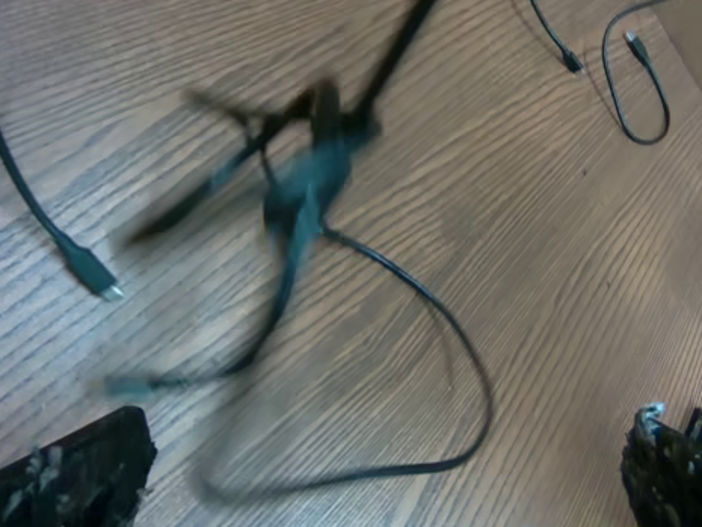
Q1. How far into the scene is the surface at <541, 426>, counting from the camera?
A: 376 mm
B: 1786 mm
C: 1062 mm
D: 632 mm
A1. A

Q2. What is the distance between the surface at <665, 243> and the surface at <275, 20>, measured point to point?
A: 462 mm
B: 772 mm
C: 1291 mm
D: 277 mm
A2. A

Q3. How do the surface at <284, 425> and the surface at <275, 20> compare, which is closer to the camera?
A: the surface at <275, 20>
B: the surface at <284, 425>
A3. B

Q4. the surface at <665, 243> vs the surface at <384, 14>, which is further away
A: the surface at <665, 243>
B: the surface at <384, 14>
A4. A

Q5. Tell me the distance from the camera to the surface at <305, 139>.
A: 80 mm
B: 343 mm
C: 165 mm
D: 38 mm
A5. B

Q6. What's the z-distance of the surface at <59, 494> from the camera?
A: 20 mm
B: 74 mm
C: 11 mm
D: 39 mm
A6. B

Q7. Please estimate how far the surface at <59, 494> lies from the surface at <305, 139>.
A: 437 mm
B: 967 mm
C: 294 mm
D: 650 mm
A7. C

